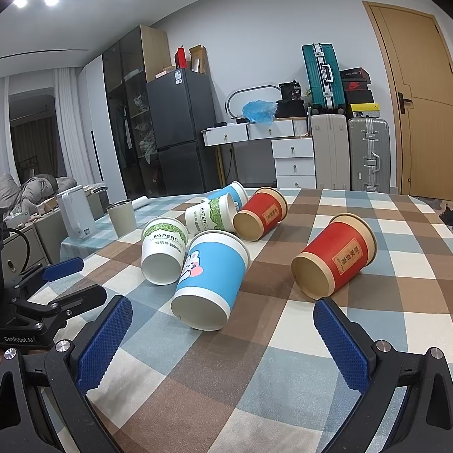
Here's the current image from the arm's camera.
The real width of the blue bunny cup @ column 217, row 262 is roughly 0.06 m.
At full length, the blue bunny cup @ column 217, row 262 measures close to 0.11 m.
